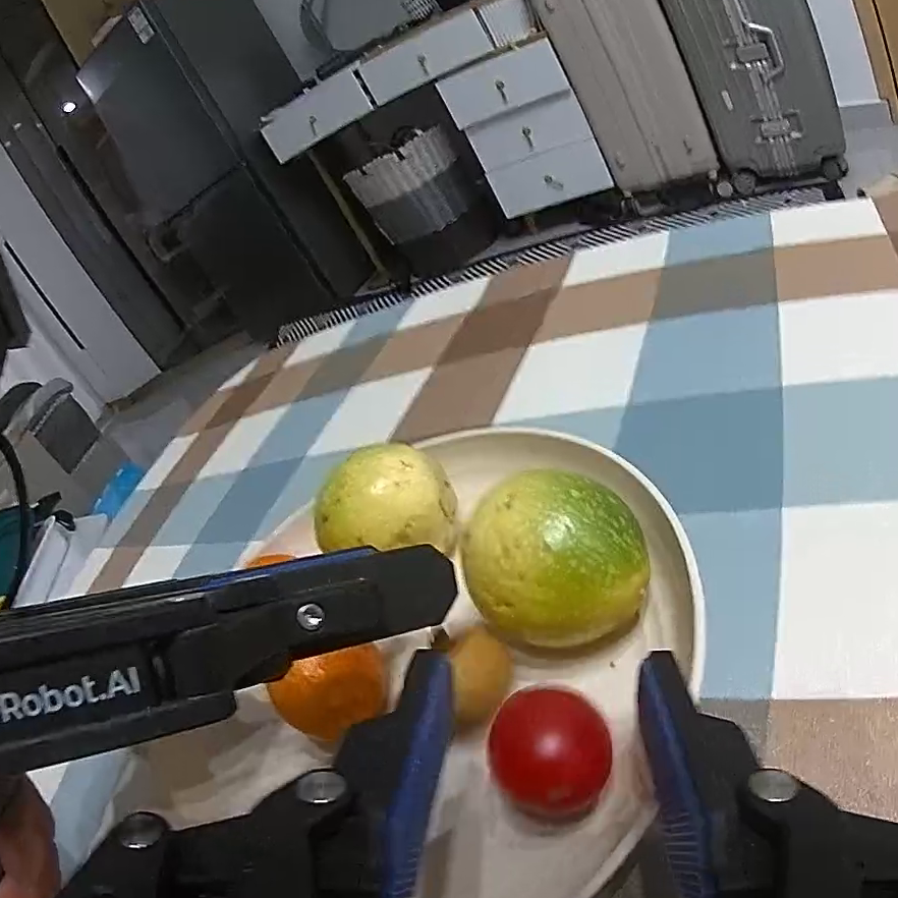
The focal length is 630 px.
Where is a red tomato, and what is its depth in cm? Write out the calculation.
Pixel: (545, 742)
Edges: (488, 752), (612, 752)
Span in pixels = 612 - 488 = 124 px
Physical span ≈ 2.7 cm
Distance from the camera = focal length * physical span / span in pixels = 630 * 2.7 / 124 = 13.7 cm
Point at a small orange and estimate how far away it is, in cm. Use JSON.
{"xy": [330, 691], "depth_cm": 17.1}
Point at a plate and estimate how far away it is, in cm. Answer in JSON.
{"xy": [500, 884], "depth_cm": 14.0}
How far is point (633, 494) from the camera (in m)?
0.184
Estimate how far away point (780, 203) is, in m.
1.396
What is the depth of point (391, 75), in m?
1.436
